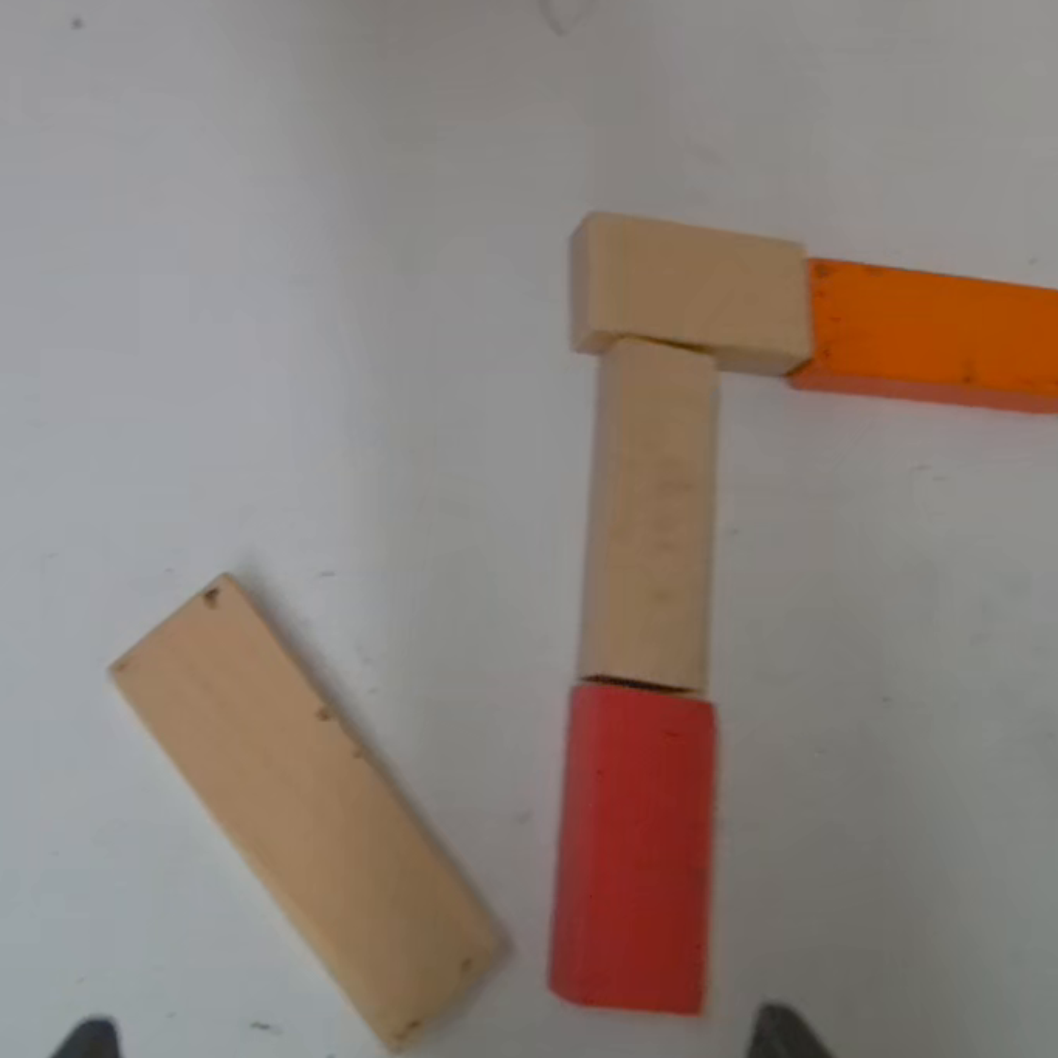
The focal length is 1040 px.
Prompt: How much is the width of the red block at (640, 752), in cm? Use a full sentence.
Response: For the red block at (640, 752), the width is 3.4 centimetres.

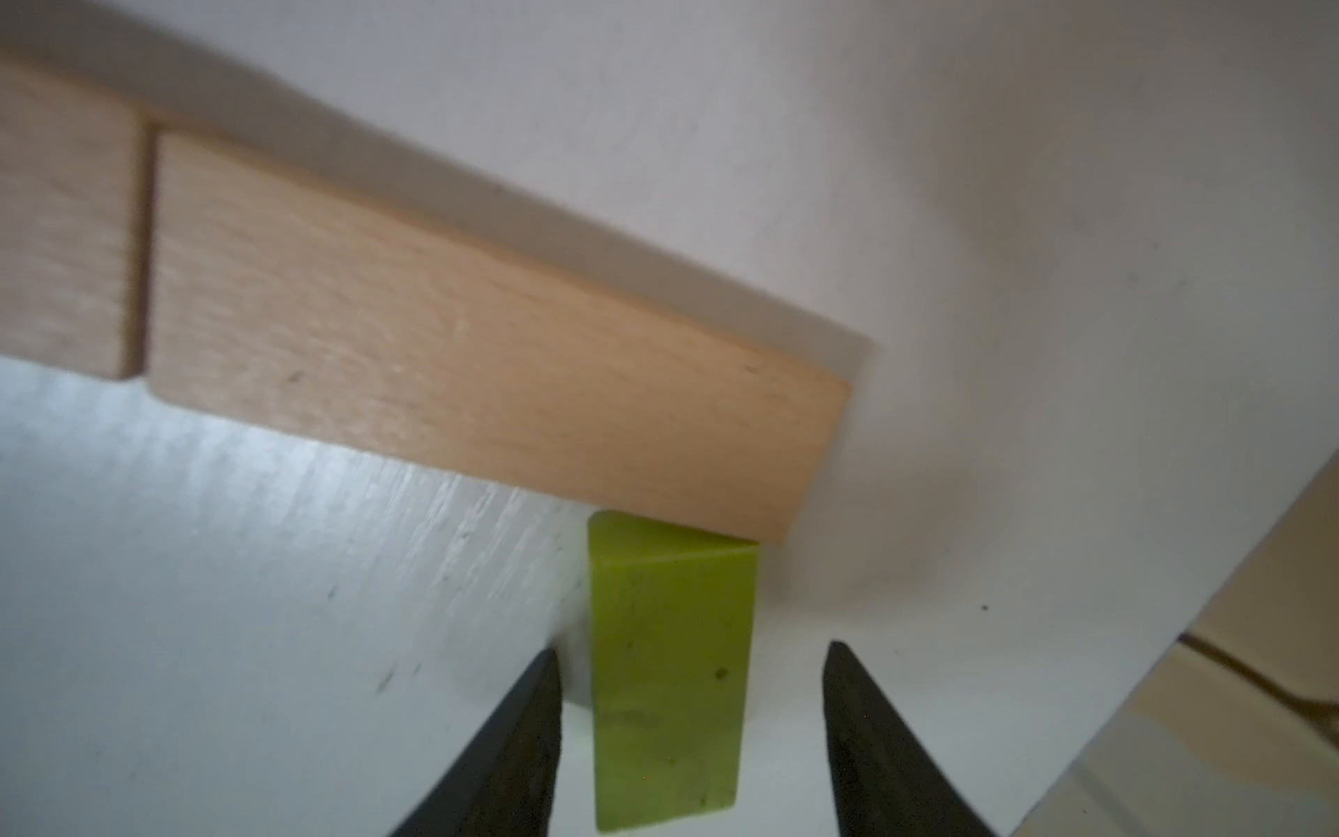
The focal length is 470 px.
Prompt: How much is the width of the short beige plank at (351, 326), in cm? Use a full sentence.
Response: For the short beige plank at (351, 326), the width is 3.1 centimetres.

